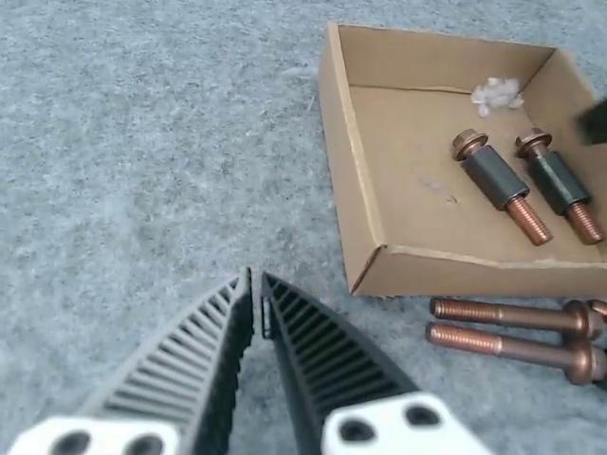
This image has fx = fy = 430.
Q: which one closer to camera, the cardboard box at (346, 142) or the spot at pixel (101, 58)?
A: cardboard box at (346, 142)
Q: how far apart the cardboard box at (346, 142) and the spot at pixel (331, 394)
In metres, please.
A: 0.137
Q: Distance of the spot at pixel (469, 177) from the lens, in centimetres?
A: 25.0
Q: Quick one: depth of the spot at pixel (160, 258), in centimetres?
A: 19.8
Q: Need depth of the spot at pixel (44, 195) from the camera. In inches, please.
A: 8.2
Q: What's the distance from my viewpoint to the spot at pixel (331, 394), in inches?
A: 3.3
